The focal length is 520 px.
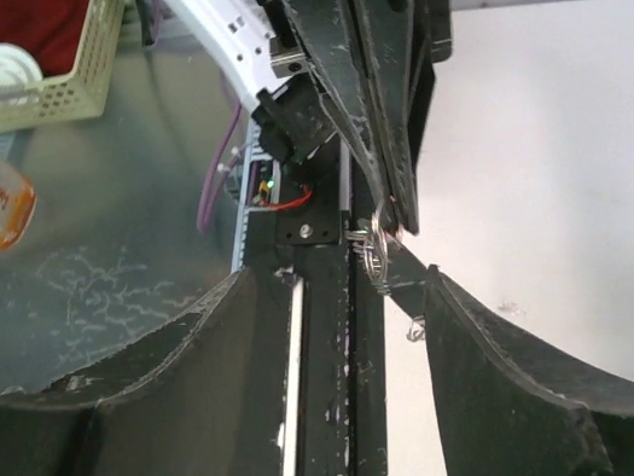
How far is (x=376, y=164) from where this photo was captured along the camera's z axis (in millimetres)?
179

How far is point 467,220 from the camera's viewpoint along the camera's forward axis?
1.828ft

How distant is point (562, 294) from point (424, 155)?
216 mm

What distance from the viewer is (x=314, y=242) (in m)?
0.569

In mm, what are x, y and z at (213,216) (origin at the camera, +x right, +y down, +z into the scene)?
(-120, -25, 613)

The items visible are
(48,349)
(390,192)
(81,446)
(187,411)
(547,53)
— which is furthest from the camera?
(547,53)

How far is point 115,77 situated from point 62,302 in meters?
0.335

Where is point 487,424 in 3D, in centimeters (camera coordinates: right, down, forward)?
(2.7, 3.0, 8.3)

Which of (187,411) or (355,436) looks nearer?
(187,411)

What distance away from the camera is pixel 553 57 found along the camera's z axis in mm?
632

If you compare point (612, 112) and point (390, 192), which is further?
point (612, 112)

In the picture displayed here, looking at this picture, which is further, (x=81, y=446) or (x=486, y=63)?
(x=486, y=63)

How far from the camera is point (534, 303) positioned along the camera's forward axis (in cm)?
50.4

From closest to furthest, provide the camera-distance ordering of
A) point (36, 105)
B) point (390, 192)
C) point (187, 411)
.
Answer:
point (187, 411)
point (390, 192)
point (36, 105)

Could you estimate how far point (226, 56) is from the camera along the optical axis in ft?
1.549

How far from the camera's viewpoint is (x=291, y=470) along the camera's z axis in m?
0.475

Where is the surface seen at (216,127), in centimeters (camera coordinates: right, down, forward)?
(-12.8, -14.2, 67.3)

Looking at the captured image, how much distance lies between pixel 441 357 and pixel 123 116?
0.683m

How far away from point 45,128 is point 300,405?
1.712ft

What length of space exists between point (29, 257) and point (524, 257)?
56.3cm

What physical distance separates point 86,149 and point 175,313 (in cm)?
28.0

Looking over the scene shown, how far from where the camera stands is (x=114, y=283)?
0.595 metres

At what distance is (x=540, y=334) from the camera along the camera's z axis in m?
0.491
